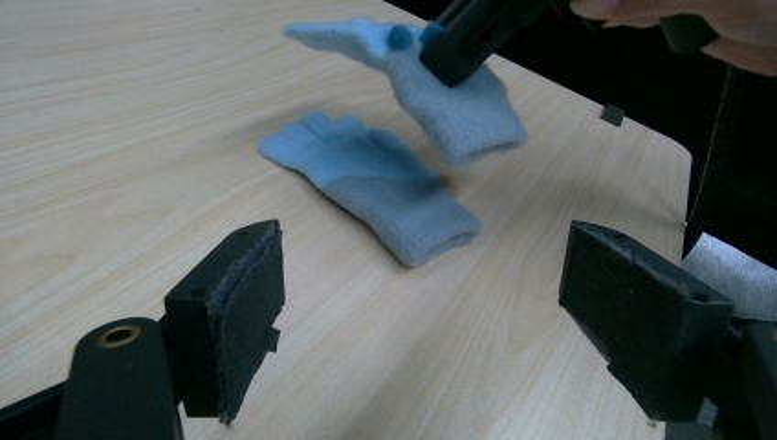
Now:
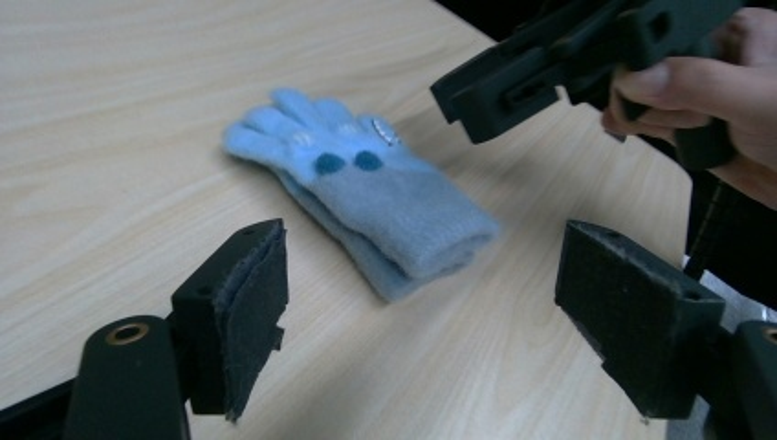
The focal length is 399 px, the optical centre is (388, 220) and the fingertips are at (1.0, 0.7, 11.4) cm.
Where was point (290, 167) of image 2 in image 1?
[314, 168]
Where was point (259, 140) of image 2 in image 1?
[285, 151]
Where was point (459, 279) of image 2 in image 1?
[470, 248]
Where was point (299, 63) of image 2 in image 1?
[312, 88]
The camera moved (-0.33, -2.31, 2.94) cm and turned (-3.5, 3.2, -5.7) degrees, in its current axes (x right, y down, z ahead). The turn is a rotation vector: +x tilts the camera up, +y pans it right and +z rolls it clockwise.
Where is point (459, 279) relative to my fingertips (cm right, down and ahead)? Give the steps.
Match in image 1: (470, 248)
Lens distortion: small
Without the rotation = (470, 248) rotated by (3.5, -3.2, 5.7) degrees = (445, 230)
Shift in y = 230 − 279 = -49 px
Pixels from centre = 230 − 220 = 10 px
Depth = (focal length × move down − pixels from centre × move ahead) / shift = (399 × (-2.31) − 10 × 2.94) / (-49) = (-921.69 − 29.4) / (-49) = -951.09 / (-49) = 19.4 cm
Right of the camera = (x − centre x) × depth / focal length = (459 − 388) × 19.4 / 399 = 3.5 cm
Down from the camera = (y − centre y) × depth / focal length = (279 − 220) × 19.4 / 399 = 2.9 cm
From the fingertips = (right, down, depth) − fingertips = (3.5, 2.9, 19.4) − (1.0, 0.7, 11.4) = (2.5, 2.2, 8.0) cm
Is that point where the fingertips would close? no
